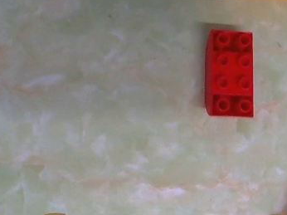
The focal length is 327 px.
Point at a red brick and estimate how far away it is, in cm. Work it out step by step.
Position in the image: (229, 72)
Endpoints: (229, 30), (229, 116)
Size in pixels = 116 - 30 = 86 px
Physical size ≈ 6.3 cm
Distance = focal length * physical size / size in pixels = 327 * 6.3 / 86 = 24.0 cm
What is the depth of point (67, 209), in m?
0.229
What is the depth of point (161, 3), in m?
0.255
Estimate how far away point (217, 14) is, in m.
0.260
